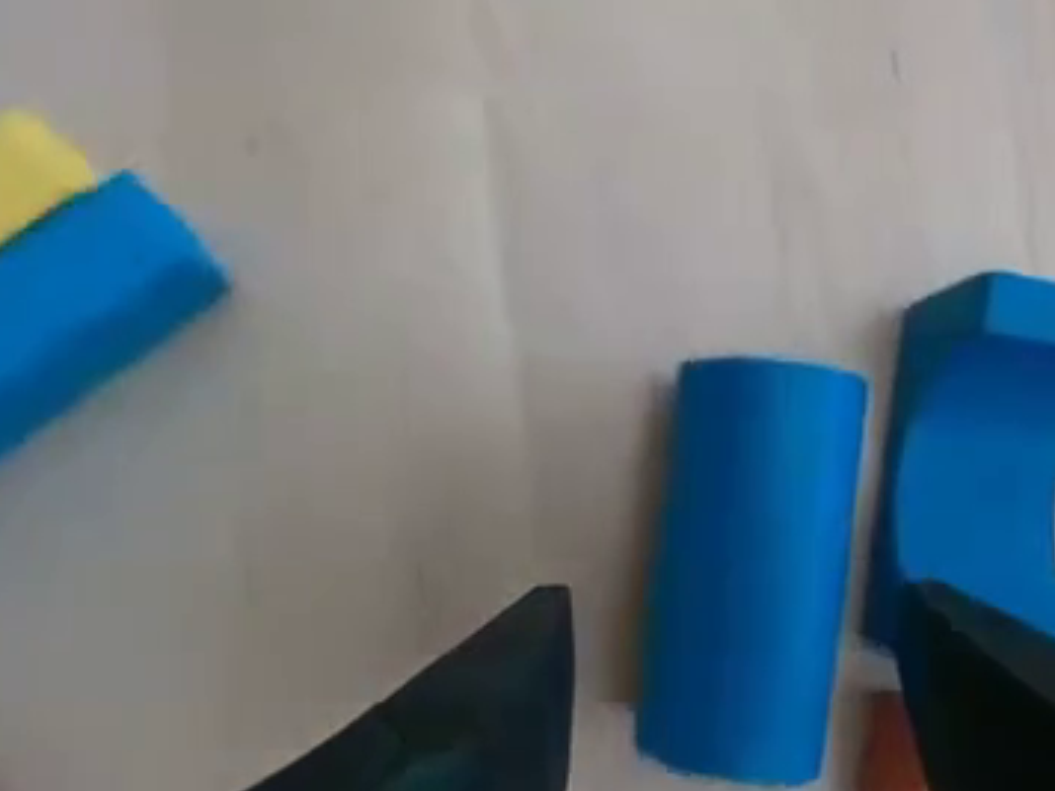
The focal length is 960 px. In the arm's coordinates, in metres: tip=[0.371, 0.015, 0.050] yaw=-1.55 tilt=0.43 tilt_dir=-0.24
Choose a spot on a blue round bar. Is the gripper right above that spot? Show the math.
Blue round bar: at (754, 570)
Going straight down, the gripper lands at: (681, 618)
Offset right in the picture ≈ 0.010 m
Offset up in the picture ≈ 0.008 m
Picture right, in the arm's axes = (cos(yaw), sin(yaw)) = (cos(-1.55), sin(-1.55)) = (0.021, -1.000)
Picture up, in the arm's axes = (-sin(yaw), cos(yaw)) = (1.000, 0.021)
Move = offset right * picture right + offset up * picture up = 0.010 * (0.021, -1.000) + 0.008 * (1.000, 0.021) = (0.008, -0.010) m
Goal = tip + move = (0.371, 0.015) + (0.008, -0.010) = (0.379, 0.005) m
Distance to move = sqrt(0.008^2 + (-0.010)^2) = 0.013 m
Lined up (within 0.02 m)? 0.013 < 0.02, so yes
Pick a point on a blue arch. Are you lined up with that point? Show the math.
Blue arch: at (1000, 460)
Going straight down, the gripper lands at: (681, 618)
Offset right in the picture ≈ 0.056 m
Offset up in the picture ≈ 0.025 m
Picture right, in the arm's axes = (cos(yaw), sin(yaw)) = (cos(-1.55), sin(-1.55)) = (0.021, -1.000)
Picture up, in the arm's axes = (-sin(yaw), cos(yaw)) = (1.000, 0.021)
Move = offset right * picture right + offset up * picture up = 0.056 * (0.021, -1.000) + 0.025 * (1.000, 0.021) = (0.026, -0.055) m
Goal = tip + move = (0.371, 0.015) + (0.026, -0.055) = (0.397, -0.040) m
Distance to move = sqrt(0.026^2 + (-0.055)^2) = 0.061 m
Lined up (within 0.02 m)? 0.061 >= 0.02, so no
